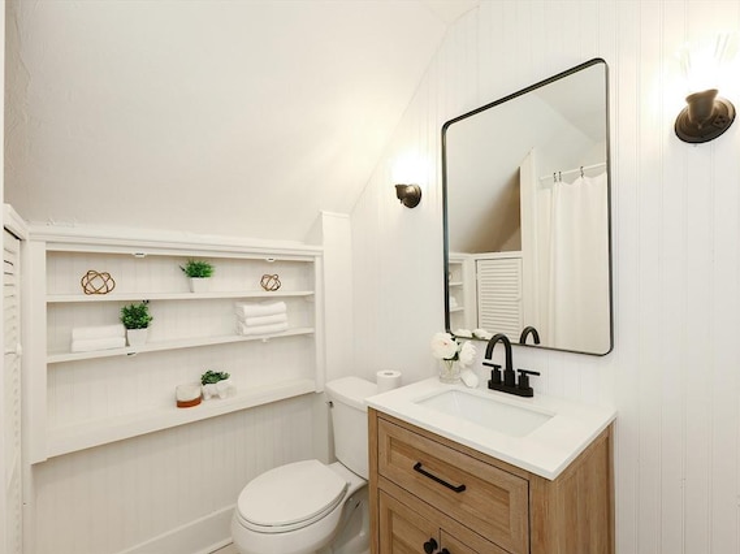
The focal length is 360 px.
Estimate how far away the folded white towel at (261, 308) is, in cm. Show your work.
Edge pixels: (236, 310), (287, 308)
Physical span ~ 27.9 cm
Apparent span = sqrt((287 - 236)**2 + (310 - 308)**2) = 51 px
Distance from the camera = focal length * physical span / apparent span = 360 * 27.9 / 51 = 196.9 cm
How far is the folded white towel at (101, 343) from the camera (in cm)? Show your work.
Edge pixels: (70, 347), (126, 342)
Physical span ~ 23.5 cm
Apparent span = sqrt((126 - 70)**2 + (347 - 342)**2) = 56 px
Distance from the camera = focal length * physical span / apparent span = 360 * 23.5 / 56 = 151.1 cm
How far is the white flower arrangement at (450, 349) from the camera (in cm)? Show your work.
Edge pixels: (430, 342), (475, 357)
Physical span ~ 19.4 cm
Apparent span = sqrt((475 - 430)**2 + (357 - 342)**2) = 47 px
Distance from the camera = focal length * physical span / apparent span = 360 * 19.4 / 47 = 148.6 cm
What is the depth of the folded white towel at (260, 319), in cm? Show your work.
Edge pixels: (240, 323), (287, 317)
Physical span ~ 25.6 cm
Apparent span = sqrt((287 - 240)**2 + (323 - 317)**2) = 47 px
Distance from the camera = focal length * physical span / apparent span = 360 * 25.6 / 47 = 196.1 cm
